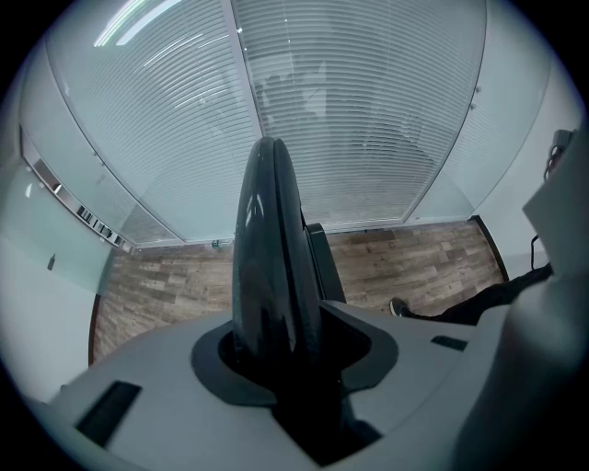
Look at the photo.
Using depth, how far is the spot at pixel (181, 292) from the spot at pixel (346, 267)? Answer in centimetres. Just the number.
152.2
Using depth, how far is the spot at pixel (200, 265) from the spot at pixel (217, 267)? Answer in centimetres. Just the number.
21.8
Using depth, how far is the spot at pixel (385, 288) from the spot at pixel (215, 182)? Answer in centimetres. Just the number.
138.2
